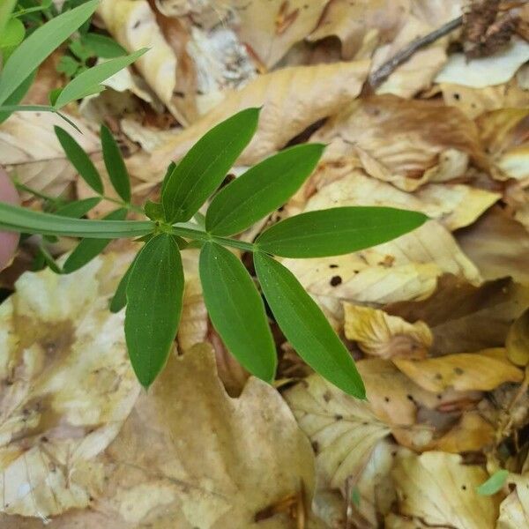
Roughly how far is the green leaflet seen at (x=337, y=231) from the dark twig seen at (x=411, y=51) in the actual scene in metres? No need to be exact.
0.17 metres
how wide would u say the curled dry leaf seen at (x=276, y=114) is
In metres, please. No need to be exact.
0.03 metres
Depth estimate for the green leaflet seen at (x=337, y=231), please. In metres, please. No need to be exact.
0.25 metres
I want to know how far the dark twig is from the camera. In metres, please. No need to be exact.
0.40 metres
Measure the curled dry leaf seen at (x=276, y=114) for me, longest side. In metres, please. No need to be exact.
0.10 metres
Determine the distance from the pale yellow leaf seen at (x=462, y=370) to the curled dry leaf seen at (x=276, y=114). In metres, please. No need to be exact.
0.12 metres
